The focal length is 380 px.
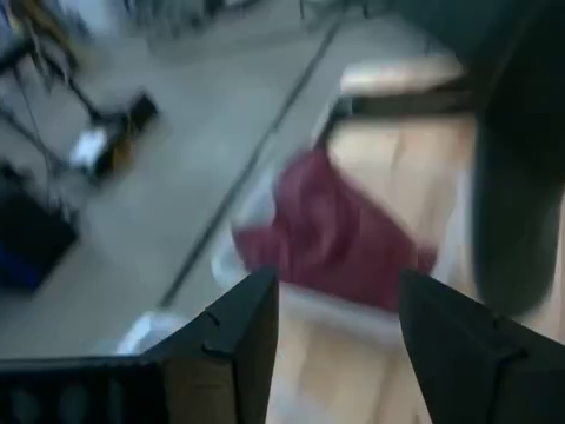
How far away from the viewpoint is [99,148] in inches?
119.39

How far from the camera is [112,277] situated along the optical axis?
221.1cm

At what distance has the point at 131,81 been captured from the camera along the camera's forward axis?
13.527ft

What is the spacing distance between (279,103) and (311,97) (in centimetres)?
24.5

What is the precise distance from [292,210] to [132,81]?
423.1 cm

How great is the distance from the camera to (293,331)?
1.677ft

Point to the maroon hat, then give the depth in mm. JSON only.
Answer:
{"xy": [333, 240], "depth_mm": 398}

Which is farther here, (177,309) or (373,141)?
(177,309)

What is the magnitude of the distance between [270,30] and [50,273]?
2.73 m

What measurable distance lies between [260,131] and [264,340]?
2.53 m

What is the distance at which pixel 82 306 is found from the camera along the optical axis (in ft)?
7.07

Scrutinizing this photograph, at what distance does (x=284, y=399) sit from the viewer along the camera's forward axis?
0.46m

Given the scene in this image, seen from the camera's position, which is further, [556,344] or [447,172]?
[447,172]

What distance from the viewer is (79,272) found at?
7.805 ft

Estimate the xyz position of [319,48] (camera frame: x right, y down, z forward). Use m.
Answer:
(0.293, -1.273, 2.968)

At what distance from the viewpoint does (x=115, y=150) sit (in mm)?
3114

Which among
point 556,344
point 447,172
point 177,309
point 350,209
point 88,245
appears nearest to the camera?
point 556,344

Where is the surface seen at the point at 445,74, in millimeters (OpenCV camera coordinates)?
(315, -265, 715)
